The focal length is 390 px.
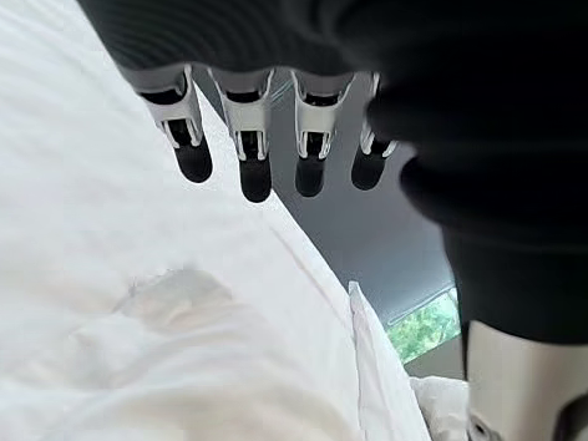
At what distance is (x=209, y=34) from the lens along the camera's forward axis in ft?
0.25

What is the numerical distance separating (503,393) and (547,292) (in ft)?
0.09

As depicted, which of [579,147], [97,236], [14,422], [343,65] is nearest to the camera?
[579,147]

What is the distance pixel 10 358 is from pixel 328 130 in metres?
0.17

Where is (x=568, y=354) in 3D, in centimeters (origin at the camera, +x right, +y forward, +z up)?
(4.6, 6.1, -2.2)

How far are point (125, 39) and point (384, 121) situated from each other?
0.05 metres

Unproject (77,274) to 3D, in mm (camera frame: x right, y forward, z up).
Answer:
(-120, 222, -31)

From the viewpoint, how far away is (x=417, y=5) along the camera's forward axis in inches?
2.00

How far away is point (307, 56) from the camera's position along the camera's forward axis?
3.06 inches

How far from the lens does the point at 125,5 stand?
74 mm

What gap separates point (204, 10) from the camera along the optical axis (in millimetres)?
70

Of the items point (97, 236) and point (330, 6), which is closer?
point (330, 6)

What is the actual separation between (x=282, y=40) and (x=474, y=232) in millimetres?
47

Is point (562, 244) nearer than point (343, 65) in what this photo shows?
Yes

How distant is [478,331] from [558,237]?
0.085 feet

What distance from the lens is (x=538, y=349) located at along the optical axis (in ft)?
0.21

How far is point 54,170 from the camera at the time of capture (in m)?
0.27

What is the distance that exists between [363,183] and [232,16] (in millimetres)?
126

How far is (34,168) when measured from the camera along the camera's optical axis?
0.26 metres

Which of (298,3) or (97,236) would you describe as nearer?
(298,3)

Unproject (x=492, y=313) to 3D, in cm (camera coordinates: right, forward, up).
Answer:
(3.5, 6.7, -1.7)

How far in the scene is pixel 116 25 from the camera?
7.9 centimetres

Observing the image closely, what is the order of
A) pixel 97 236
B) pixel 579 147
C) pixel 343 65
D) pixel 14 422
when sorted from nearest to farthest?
pixel 579 147 → pixel 343 65 → pixel 14 422 → pixel 97 236
